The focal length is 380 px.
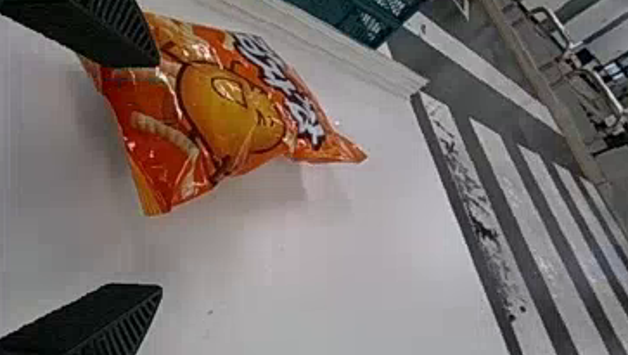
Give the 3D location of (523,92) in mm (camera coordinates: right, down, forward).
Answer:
(2897, -1180, 5284)

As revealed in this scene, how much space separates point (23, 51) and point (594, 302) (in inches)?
150.48

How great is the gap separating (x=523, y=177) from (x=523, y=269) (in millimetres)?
1224

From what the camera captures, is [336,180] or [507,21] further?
[507,21]

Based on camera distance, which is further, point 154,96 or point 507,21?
point 507,21

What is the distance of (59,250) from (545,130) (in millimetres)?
5813

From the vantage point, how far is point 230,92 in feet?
0.793

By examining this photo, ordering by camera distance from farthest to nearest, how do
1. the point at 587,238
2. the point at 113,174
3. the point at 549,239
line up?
the point at 587,238, the point at 549,239, the point at 113,174

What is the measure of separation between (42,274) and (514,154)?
393.3 centimetres

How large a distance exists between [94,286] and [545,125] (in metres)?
5.959

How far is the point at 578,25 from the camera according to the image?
10.129 metres

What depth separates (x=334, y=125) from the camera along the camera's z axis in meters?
0.453

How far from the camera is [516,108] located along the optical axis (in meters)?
4.514

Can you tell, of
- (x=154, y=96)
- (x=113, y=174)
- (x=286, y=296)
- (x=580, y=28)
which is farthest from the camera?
(x=580, y=28)

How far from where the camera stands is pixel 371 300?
1.152 ft

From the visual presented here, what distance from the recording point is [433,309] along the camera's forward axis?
0.405 m

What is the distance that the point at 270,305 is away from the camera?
10.99 inches

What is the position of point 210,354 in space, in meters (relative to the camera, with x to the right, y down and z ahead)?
(-0.065, 0.111, 0.233)

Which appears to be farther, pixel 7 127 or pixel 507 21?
pixel 507 21

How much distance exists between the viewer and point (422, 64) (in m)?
3.154

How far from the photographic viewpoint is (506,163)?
10.749ft

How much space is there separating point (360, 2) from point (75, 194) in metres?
0.435

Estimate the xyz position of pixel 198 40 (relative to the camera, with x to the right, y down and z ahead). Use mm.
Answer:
(-82, -96, 259)
